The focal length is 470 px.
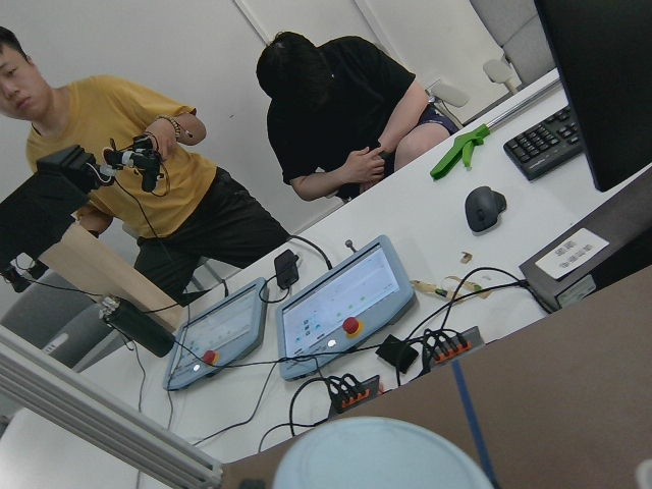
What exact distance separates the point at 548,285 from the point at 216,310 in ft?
2.758

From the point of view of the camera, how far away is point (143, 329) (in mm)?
1244

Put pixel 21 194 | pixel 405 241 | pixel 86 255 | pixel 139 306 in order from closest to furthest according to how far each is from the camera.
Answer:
pixel 405 241
pixel 21 194
pixel 86 255
pixel 139 306

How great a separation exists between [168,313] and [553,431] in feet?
3.624

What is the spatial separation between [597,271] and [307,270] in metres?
0.669

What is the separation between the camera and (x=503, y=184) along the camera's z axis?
909 millimetres

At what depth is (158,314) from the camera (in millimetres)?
1311

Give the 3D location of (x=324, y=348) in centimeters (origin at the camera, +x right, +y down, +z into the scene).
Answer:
(-0.5, 19.3, 85.7)

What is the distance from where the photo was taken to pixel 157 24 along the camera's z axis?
2.070 metres

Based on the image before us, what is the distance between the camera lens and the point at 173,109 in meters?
1.514

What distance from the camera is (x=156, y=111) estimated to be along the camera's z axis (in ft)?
4.915

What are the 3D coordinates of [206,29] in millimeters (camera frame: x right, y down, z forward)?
(-539, -953, 2097)

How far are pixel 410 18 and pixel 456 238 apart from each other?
160.1 cm

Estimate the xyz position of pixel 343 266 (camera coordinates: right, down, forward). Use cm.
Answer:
(3.5, 4.9, 99.2)

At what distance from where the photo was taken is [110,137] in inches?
58.83

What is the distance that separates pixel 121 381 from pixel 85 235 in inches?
16.76

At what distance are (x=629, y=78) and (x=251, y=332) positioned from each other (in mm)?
822

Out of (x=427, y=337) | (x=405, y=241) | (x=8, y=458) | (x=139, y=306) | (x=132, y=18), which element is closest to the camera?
(x=427, y=337)

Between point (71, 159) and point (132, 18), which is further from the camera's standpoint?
point (132, 18)

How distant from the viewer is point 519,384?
0.510m

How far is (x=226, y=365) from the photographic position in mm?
1047

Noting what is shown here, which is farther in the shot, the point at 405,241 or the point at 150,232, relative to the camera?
the point at 150,232
